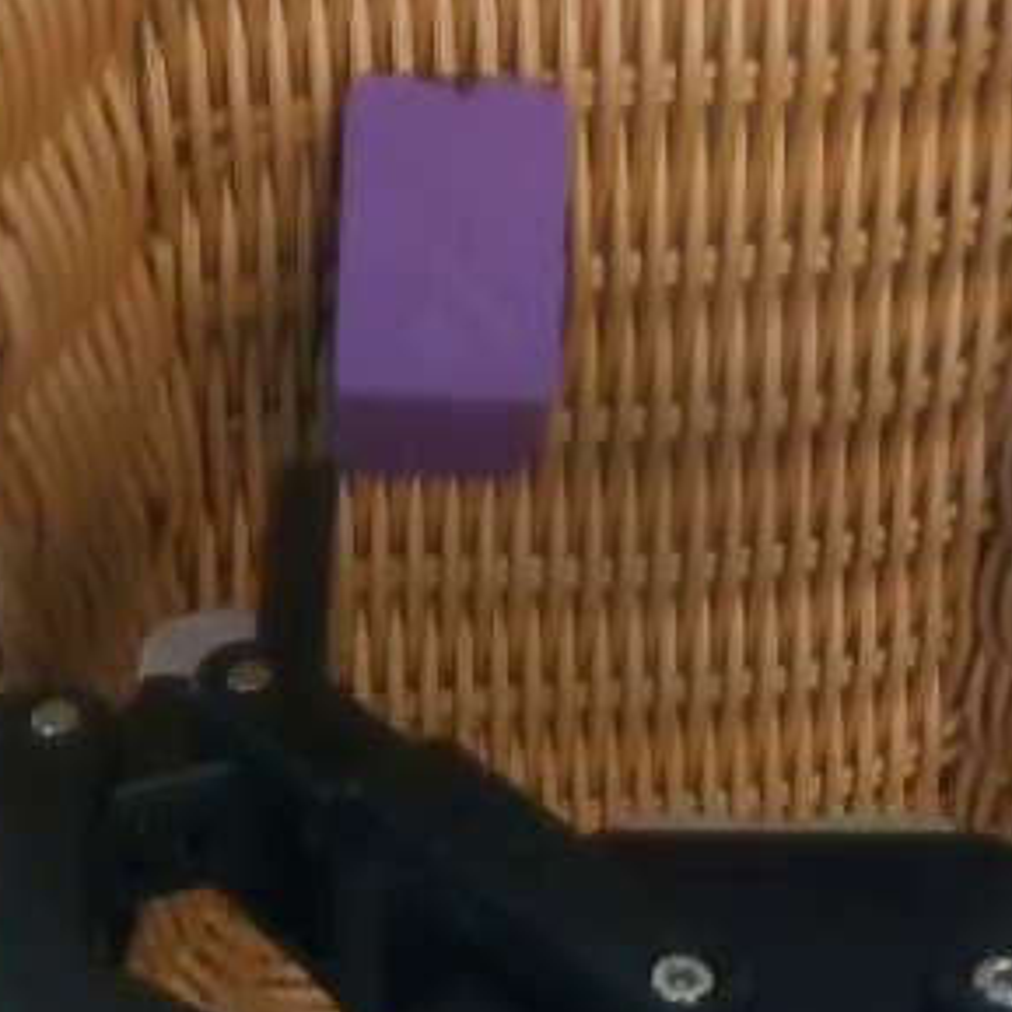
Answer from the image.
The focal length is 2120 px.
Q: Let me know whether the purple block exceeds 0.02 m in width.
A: Yes
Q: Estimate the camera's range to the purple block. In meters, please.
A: 0.285 m
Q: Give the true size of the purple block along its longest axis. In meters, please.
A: 0.056 m
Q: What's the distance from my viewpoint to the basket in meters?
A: 0.315 m
